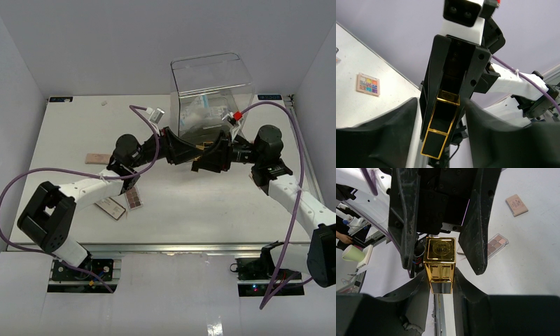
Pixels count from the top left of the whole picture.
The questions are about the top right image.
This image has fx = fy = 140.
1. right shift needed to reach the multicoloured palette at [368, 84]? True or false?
false
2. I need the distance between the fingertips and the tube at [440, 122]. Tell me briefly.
approx 0.025 meters
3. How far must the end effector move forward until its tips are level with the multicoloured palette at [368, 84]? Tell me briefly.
Approx. 0.211 meters.
